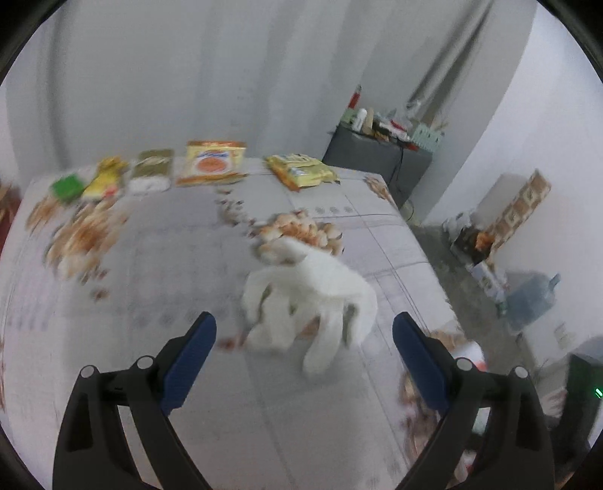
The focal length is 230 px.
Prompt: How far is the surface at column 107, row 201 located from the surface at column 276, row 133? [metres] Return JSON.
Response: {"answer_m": 0.75}

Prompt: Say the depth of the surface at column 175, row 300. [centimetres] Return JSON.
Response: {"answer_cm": 18}

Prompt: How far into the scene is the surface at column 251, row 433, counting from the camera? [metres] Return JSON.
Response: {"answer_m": 0.13}

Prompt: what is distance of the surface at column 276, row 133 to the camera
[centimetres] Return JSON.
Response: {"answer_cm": 83}

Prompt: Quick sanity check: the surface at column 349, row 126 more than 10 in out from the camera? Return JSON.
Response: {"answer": true}

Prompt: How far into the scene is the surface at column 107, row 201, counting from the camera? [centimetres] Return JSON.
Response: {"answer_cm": 22}

